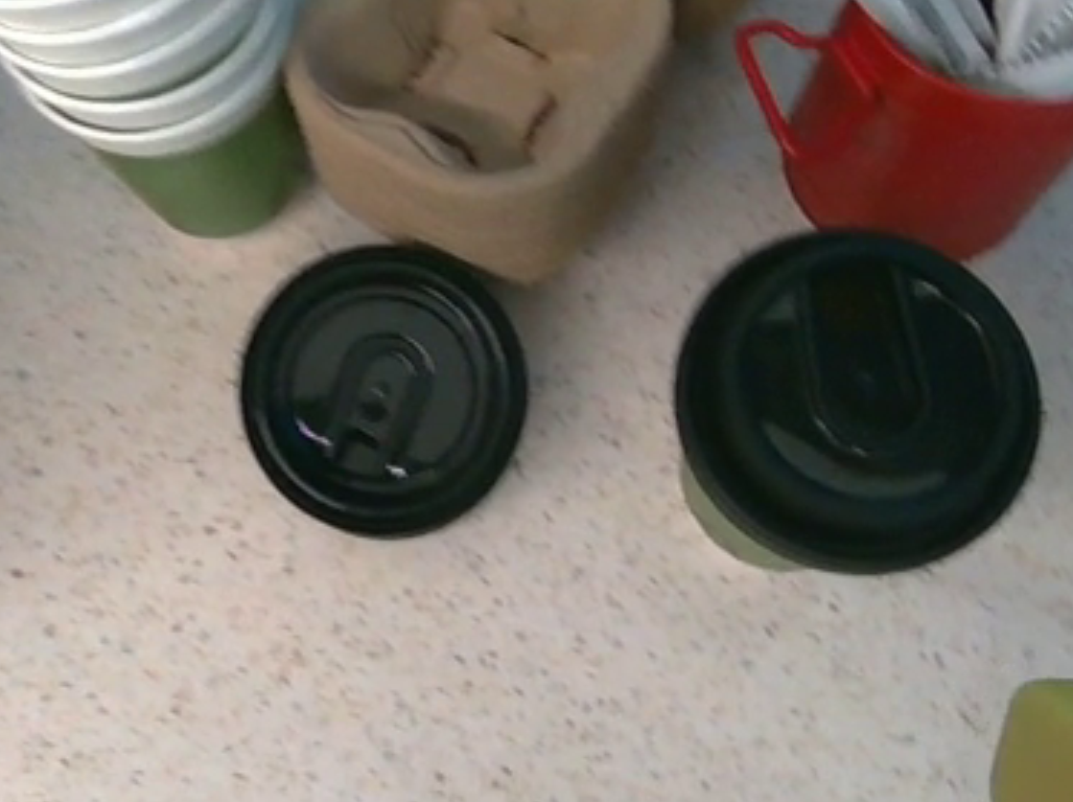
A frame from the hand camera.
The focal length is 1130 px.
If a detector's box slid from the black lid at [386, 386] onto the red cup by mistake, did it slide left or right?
right

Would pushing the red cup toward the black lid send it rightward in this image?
no

